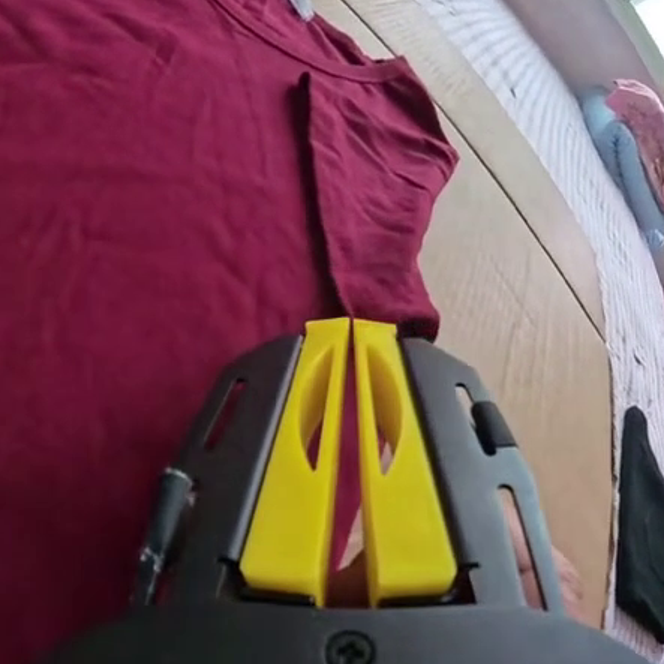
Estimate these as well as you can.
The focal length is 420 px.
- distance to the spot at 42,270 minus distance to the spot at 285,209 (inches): -5.6
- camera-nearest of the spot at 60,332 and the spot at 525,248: spot at 60,332
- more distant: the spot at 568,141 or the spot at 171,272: spot at 568,141
